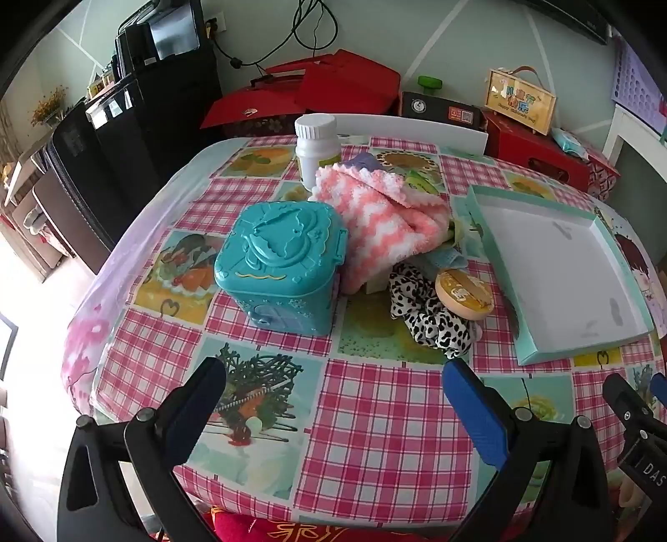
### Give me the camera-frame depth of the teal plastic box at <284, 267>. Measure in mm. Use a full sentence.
The teal plastic box at <284, 267> lies at roughly 146 mm from the camera.

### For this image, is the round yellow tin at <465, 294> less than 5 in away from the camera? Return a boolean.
false

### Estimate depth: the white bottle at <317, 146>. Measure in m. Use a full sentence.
The distance between the lens and the white bottle at <317, 146> is 0.269 m.

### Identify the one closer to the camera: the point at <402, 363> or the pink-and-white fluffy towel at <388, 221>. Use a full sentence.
Of the point at <402, 363> and the pink-and-white fluffy towel at <388, 221>, the one in front from the camera's view is the pink-and-white fluffy towel at <388, 221>.

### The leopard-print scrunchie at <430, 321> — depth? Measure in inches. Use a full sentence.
The leopard-print scrunchie at <430, 321> is at a depth of 6.4 in.

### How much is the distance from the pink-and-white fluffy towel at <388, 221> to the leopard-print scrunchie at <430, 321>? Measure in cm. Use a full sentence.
The Euclidean distance from the pink-and-white fluffy towel at <388, 221> to the leopard-print scrunchie at <430, 321> measures 7.3 cm.

